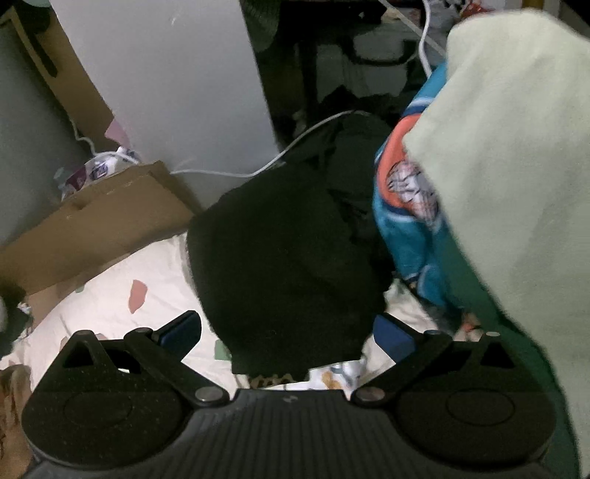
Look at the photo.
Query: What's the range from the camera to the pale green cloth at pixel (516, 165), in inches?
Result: 5.3 in
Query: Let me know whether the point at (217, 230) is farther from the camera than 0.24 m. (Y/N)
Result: Y
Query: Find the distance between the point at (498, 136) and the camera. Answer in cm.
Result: 14.0 cm
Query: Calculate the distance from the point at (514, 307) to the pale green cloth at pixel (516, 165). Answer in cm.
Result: 10.4 cm
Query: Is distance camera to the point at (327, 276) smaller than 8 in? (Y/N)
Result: N
